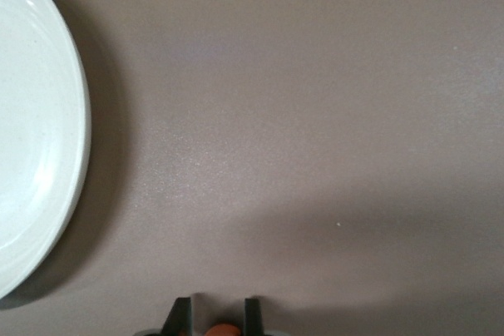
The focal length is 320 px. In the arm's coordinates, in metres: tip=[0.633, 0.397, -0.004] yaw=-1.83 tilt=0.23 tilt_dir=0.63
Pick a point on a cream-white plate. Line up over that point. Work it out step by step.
Cream-white plate: pixel (30, 95)
Going straight down, the gripper lands at: (218, 318)
Offset right in the picture ~ -0.102 m
Offset up in the picture ~ 0.119 m
Picture right, in the arm's axes = (cos(yaw), sin(yaw)) = (cos(-1.83), sin(-1.83)) = (-0.256, -0.967)
Picture up, in the arm's axes = (-sin(yaw), cos(yaw)) = (0.967, -0.256)
Move = offset right * picture right + offset up * picture up = -0.102 * (-0.256, -0.967) + 0.119 * (0.967, -0.256) = (0.141, 0.068) m
Goal = tip + move = (0.633, 0.397) + (0.141, 0.068) = (0.774, 0.465) m
Length of the move = sqrt(0.141**2 + 0.068**2) = 0.157 m
Lined up to begin with (within 0.02 m)? 0.157 >= 0.02, so no
